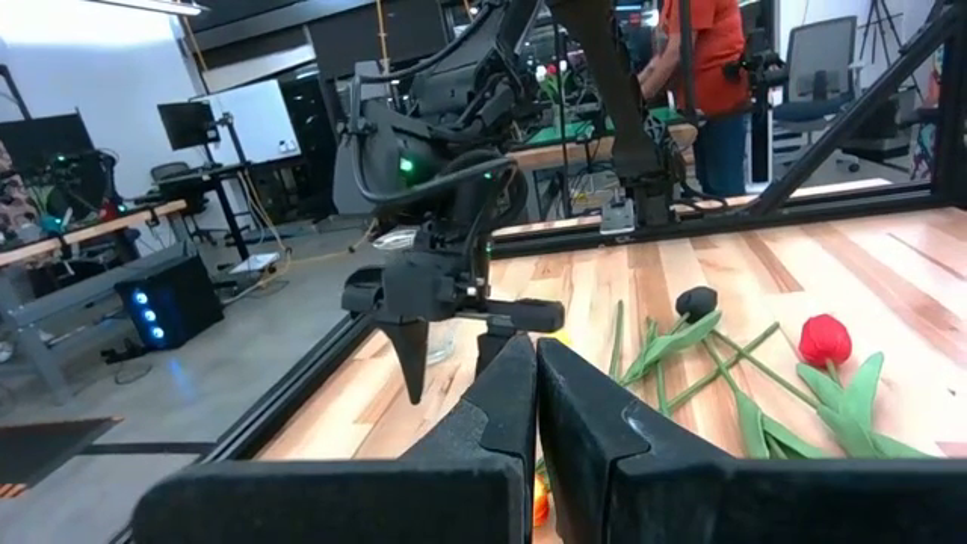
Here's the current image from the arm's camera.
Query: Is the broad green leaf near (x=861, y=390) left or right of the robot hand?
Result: Right.
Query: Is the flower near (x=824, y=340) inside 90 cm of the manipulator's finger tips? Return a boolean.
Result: True
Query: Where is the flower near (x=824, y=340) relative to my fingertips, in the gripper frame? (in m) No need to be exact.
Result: Right 0.25 m, then down 0.12 m, then forward 0.24 m.
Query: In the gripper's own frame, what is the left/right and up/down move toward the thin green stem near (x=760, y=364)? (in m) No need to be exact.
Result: Right 0.21 m, then down 0.14 m.
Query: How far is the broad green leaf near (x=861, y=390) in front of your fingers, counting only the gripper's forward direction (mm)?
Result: 180 mm.
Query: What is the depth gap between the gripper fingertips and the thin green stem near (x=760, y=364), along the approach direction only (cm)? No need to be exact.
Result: 25 cm.
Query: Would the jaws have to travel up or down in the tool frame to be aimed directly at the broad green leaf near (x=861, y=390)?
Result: Down.
